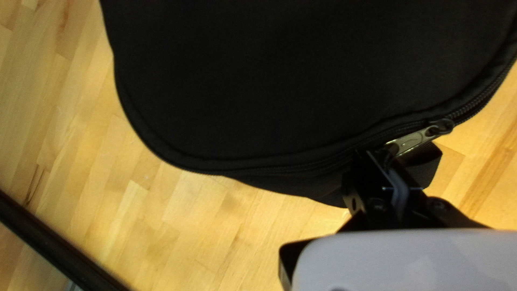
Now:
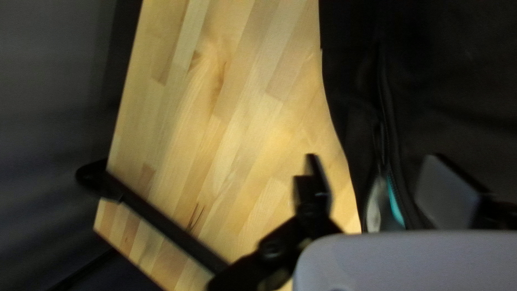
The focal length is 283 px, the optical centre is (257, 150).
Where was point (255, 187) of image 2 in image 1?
[97, 131]
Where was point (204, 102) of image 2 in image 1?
[49, 42]
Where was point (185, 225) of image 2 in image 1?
[23, 198]
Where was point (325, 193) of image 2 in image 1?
on the gripper
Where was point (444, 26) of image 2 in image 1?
out of view
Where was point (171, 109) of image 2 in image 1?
[16, 55]
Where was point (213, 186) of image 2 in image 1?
[54, 140]
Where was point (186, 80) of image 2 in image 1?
[32, 21]
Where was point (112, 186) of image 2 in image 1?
out of view
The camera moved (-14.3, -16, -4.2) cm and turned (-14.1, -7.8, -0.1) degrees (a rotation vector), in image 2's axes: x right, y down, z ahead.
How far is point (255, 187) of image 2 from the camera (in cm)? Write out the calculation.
In image 1: (97, 131)
Lens distortion: small
Without the rotation = (97, 131) rotated by (14.1, 7.8, 0.1) degrees = (139, 62)
Parallax in y = 62 - 187 = -125 px
Pixels from centre = 62 - 150 = -88 px
Depth = (focal length * move down - pixels from centre * move ahead) / parallax = (283 * (-16) - (-88) * (-4.2)) / (-125) = (-4528 - 369.6) / (-125) = -4897.6 / (-125) = 39.2 cm
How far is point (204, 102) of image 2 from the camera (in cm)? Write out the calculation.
In image 1: (49, 42)
Lens distortion: small
Without the rotation = (49, 42) rotated by (14.1, 7.8, 0.1) degrees = (82, -33)
Parallax in y = -33 - 102 = -135 px
Pixels from centre = -33 - 150 = -183 px
Depth = (focal length * move down - pixels from centre * move ahead) / parallax = (283 * (-16) - (-183) * (-4.2)) / (-135) = (-4528 - 768.6) / (-135) = -5296.6 / (-135) = 39.2 cm
